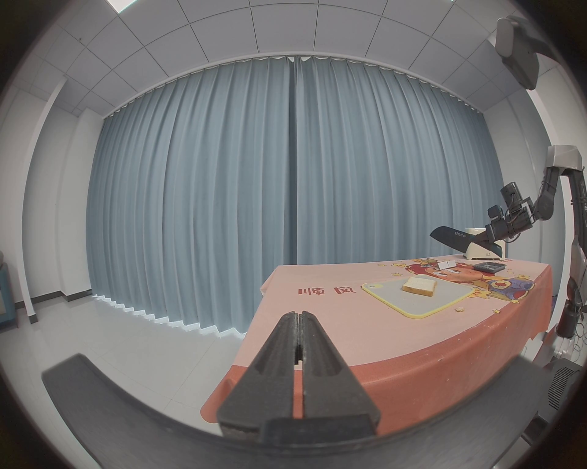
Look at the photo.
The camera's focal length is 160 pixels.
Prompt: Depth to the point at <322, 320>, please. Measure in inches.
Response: 10.0 in

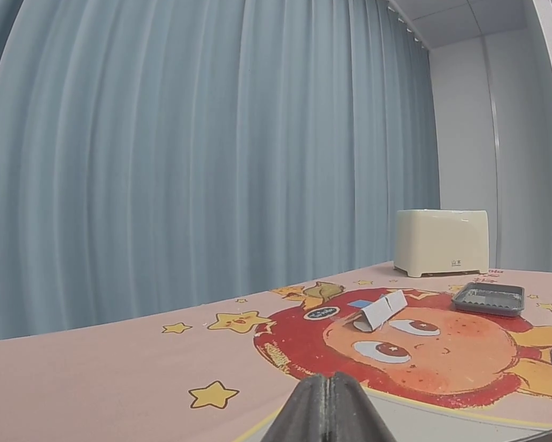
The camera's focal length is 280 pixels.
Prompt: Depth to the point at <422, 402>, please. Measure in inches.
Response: 5.9 in

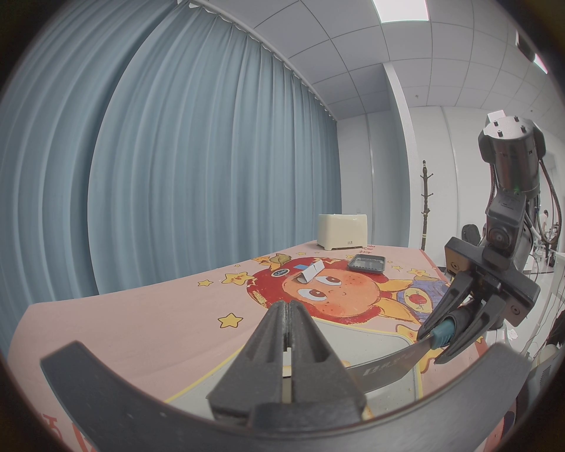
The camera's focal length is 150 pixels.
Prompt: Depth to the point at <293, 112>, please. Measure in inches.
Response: 59.0 in

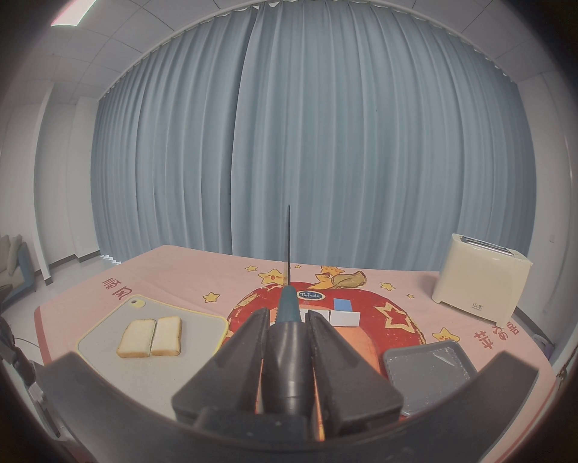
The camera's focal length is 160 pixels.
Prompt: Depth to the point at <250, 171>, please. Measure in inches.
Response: 37.2 in

